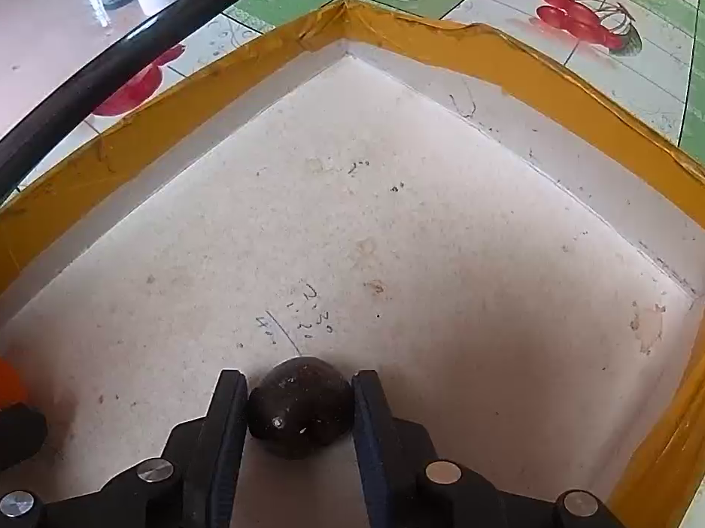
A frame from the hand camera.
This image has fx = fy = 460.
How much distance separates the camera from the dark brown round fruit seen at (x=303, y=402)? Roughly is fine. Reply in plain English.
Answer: The dark brown round fruit seen at (x=303, y=402) is at a depth of 110 mm.
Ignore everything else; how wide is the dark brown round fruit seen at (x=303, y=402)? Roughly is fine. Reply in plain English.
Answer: The dark brown round fruit seen at (x=303, y=402) is roughly 27 mm across.
